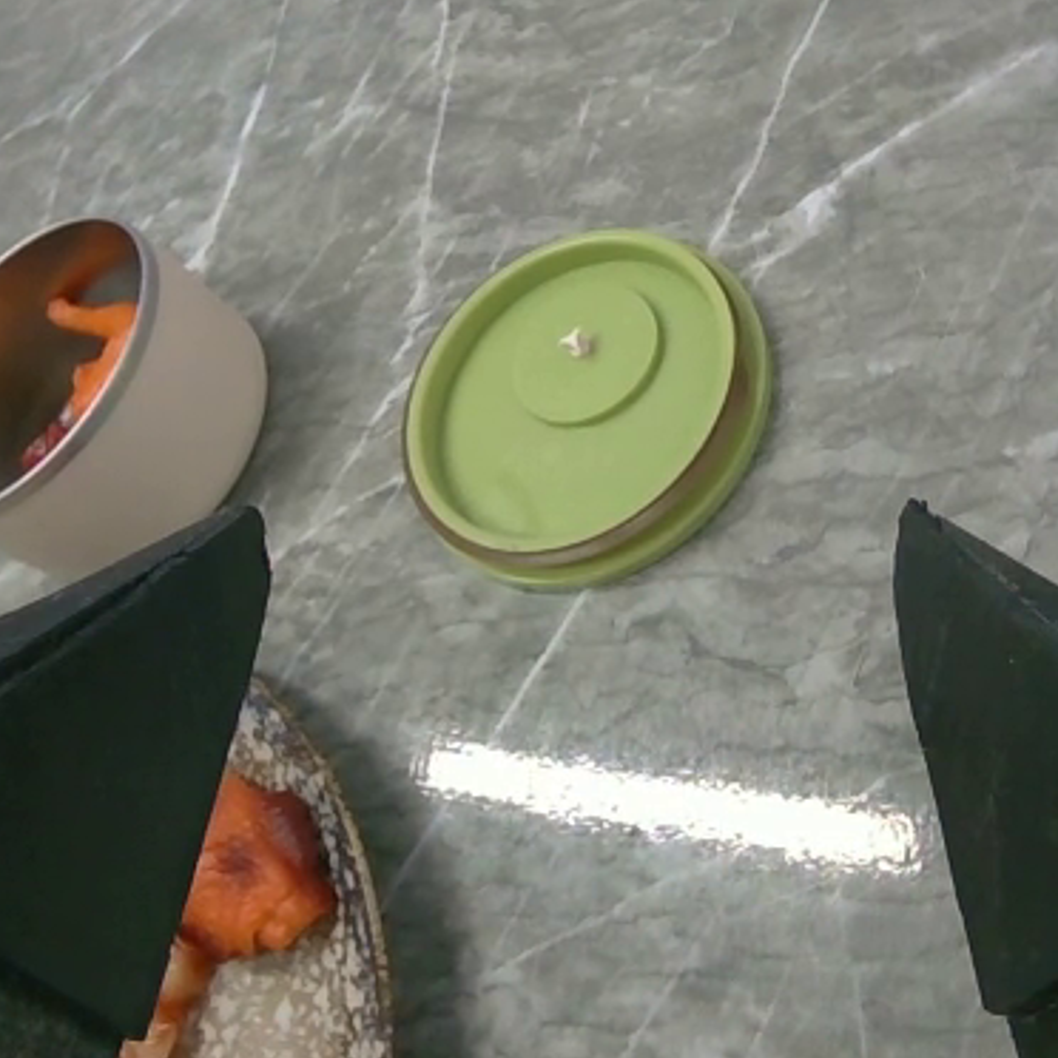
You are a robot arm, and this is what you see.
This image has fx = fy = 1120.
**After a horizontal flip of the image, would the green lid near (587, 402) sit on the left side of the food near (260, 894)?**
Yes

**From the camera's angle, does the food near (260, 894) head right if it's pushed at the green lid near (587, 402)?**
Yes

